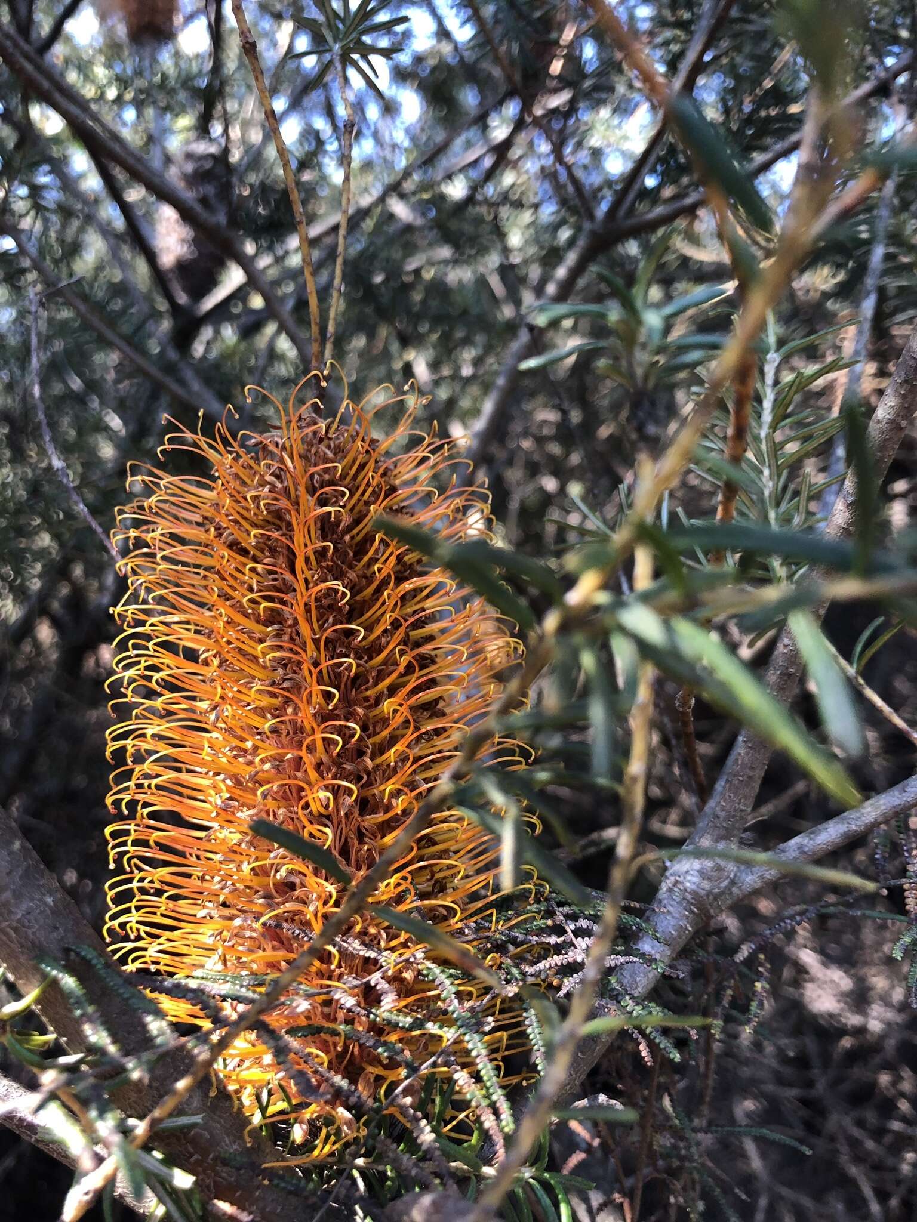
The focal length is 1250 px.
1. how far away is the brown flower spike core near x=303, y=740 from the camera in this shot
Answer in a sentence.
The brown flower spike core near x=303, y=740 sits 11.9 inches from the camera.
2. how far the bare thin twig near x=344, y=203 from the brown flower spike core near x=303, y=740
Answer in a sentence.
Measured point to point, the bare thin twig near x=344, y=203 and the brown flower spike core near x=303, y=740 are 5.4 inches apart.
3. How far is it from pixel x=369, y=677 over to pixel x=691, y=587? Tell me briefly.
Straight-line distance, pixel x=369, y=677 to pixel x=691, y=587: 6.1 inches.
4. Depth check: which is nearer the camera, pixel x=691, y=587 or pixel x=314, y=614? Answer in a sentence.
Of pixel x=314, y=614 and pixel x=691, y=587, the one nearer the lens is pixel x=691, y=587.
5. Find the distance between the bare thin twig near x=344, y=203 and the camera. Answer in a sentence.
The range from the camera to the bare thin twig near x=344, y=203 is 12.7 inches.
